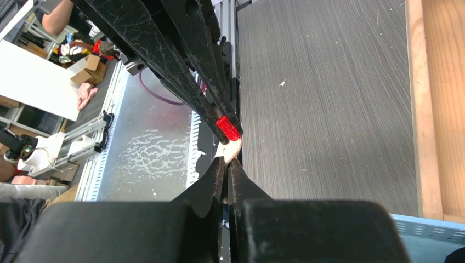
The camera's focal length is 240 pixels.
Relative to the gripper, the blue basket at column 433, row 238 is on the right.
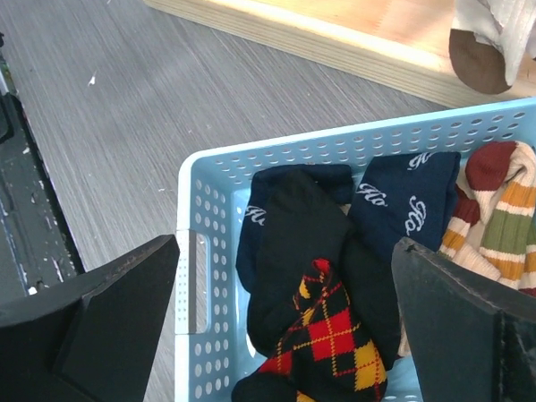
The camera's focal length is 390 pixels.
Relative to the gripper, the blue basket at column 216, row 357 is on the left.
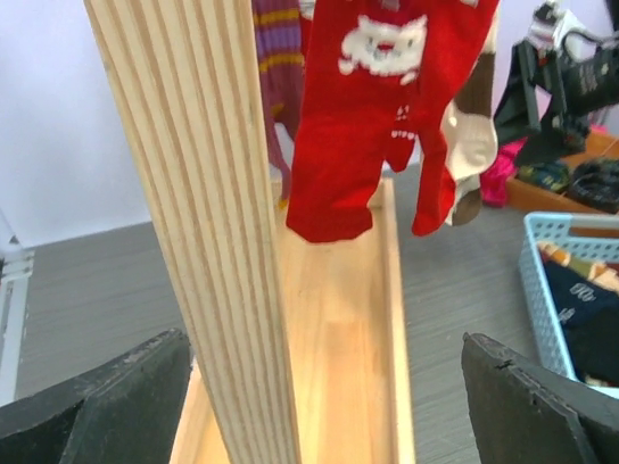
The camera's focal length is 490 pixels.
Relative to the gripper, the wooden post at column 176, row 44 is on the left.
